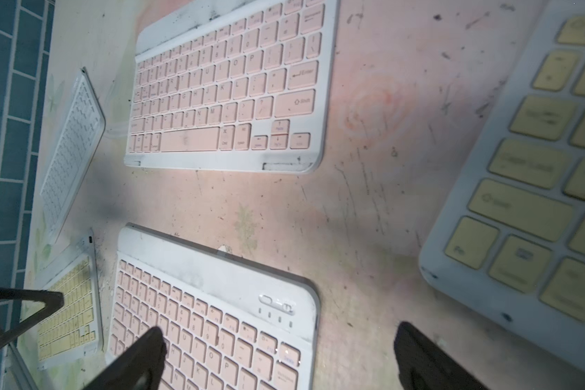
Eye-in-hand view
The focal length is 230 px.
Looking at the image, is the thin white keyboard located at (81, 133) situated on the gripper's left or right? Reply in plain English.
Relative to the gripper, the thin white keyboard located at (81, 133) is on the left.
If the hand keeps moving straight where it points, how far until the fingertips are level with the thin white keyboard located at (81, 133)? Roughly is fine. Reply in plain English.
The fingertips would come level with the thin white keyboard located at (81, 133) after a forward move of 31 centimeters.
